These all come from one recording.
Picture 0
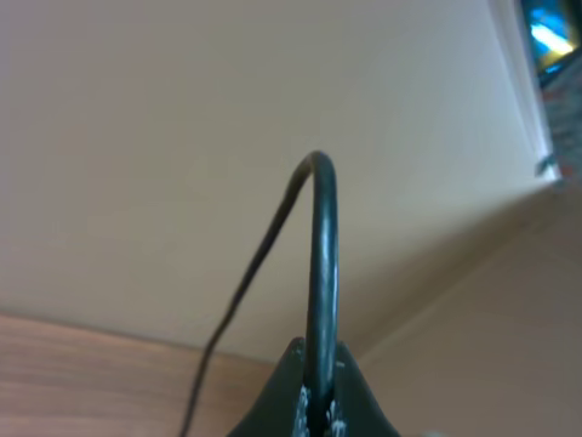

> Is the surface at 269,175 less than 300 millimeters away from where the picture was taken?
No.
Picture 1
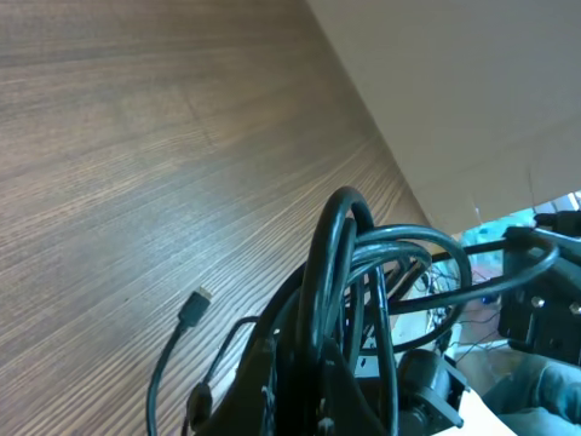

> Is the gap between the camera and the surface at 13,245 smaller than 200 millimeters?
No.
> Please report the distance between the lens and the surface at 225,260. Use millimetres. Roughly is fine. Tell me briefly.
Close to 479 millimeters.
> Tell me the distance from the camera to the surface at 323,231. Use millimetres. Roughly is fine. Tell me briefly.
About 107 millimeters from the camera.
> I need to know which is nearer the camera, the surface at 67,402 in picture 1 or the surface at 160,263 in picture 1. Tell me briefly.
The surface at 67,402 in picture 1, I think.
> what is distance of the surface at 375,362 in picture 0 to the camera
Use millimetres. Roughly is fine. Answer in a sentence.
It's about 1026 millimeters away.
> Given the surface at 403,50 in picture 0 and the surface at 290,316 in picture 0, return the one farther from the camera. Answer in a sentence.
I think the surface at 290,316 in picture 0.
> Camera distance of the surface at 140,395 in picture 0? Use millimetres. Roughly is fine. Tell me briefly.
Estimated at 606 millimeters.
